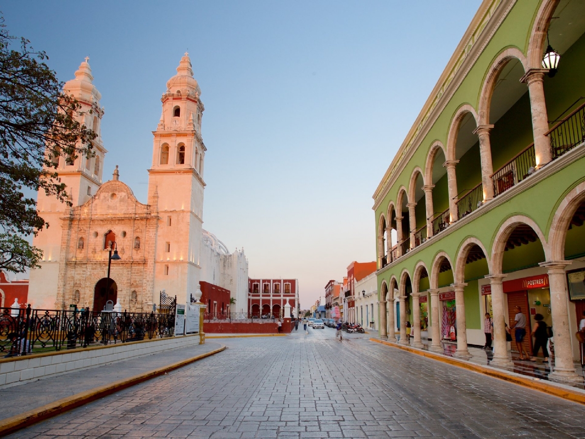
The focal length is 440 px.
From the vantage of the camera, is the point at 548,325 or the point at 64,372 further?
the point at 548,325

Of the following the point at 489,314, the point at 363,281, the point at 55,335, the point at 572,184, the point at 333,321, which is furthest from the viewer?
the point at 333,321

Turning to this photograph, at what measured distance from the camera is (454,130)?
44.9ft

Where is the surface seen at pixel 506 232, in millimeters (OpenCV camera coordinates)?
(5082, 321, 10480)

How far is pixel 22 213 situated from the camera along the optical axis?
10.8 m

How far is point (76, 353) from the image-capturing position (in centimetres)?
932

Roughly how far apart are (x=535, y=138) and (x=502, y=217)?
2.10 meters

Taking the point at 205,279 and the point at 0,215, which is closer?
the point at 0,215

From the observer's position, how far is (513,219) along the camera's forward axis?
997 centimetres

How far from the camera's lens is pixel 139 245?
38.2 m

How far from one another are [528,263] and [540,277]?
104 cm

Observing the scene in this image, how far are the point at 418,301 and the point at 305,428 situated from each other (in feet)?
44.8

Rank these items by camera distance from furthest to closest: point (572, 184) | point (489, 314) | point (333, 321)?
point (333, 321) → point (489, 314) → point (572, 184)

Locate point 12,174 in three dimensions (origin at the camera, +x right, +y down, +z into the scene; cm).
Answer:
(-631, -102, 986)

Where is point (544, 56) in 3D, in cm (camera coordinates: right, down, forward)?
(504, -326, 881)

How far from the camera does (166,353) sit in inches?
570

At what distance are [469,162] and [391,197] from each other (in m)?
5.92

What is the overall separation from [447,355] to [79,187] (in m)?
36.4

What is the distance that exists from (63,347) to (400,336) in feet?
50.3

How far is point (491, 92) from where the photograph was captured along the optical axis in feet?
36.7

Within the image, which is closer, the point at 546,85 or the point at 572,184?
the point at 572,184

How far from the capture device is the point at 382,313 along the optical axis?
25.6 m

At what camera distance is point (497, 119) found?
50.2 feet
